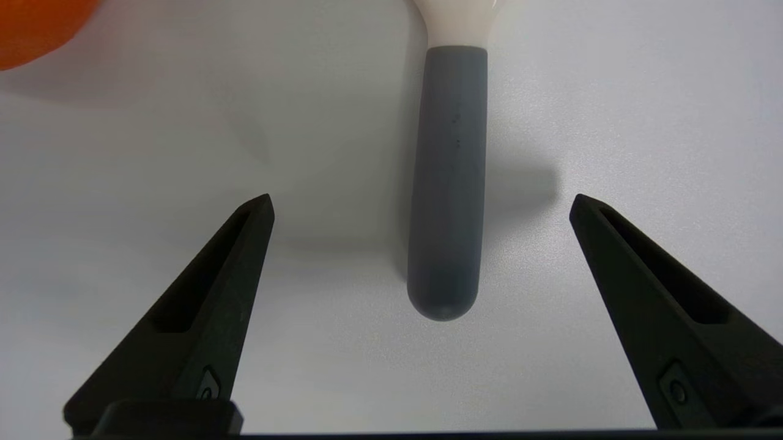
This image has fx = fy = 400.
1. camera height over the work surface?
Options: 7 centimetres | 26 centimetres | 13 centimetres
13 centimetres
